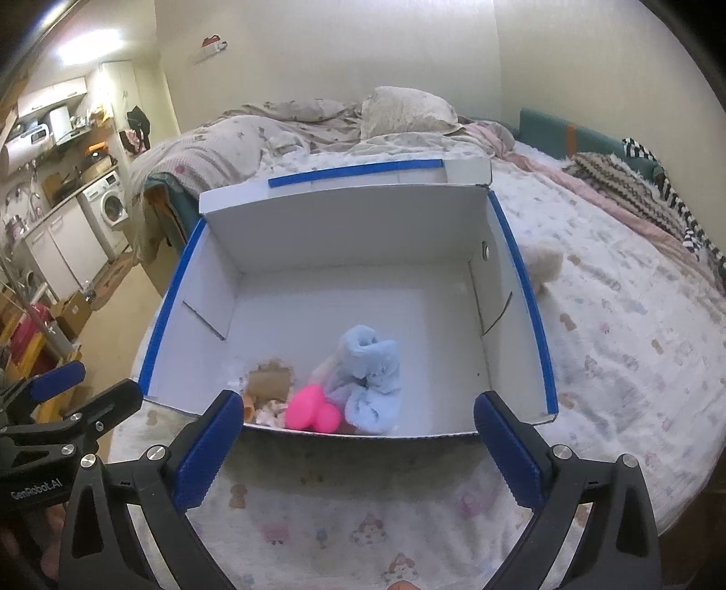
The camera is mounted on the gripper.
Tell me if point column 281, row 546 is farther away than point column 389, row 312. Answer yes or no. no
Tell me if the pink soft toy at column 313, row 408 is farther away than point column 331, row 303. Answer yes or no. no
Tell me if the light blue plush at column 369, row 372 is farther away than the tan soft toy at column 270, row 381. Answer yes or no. no
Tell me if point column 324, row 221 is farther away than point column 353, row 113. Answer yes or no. no
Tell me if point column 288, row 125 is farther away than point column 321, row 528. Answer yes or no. yes
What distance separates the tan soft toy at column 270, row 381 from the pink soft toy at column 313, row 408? 8.9 cm
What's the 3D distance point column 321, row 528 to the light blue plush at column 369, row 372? 15.1 cm
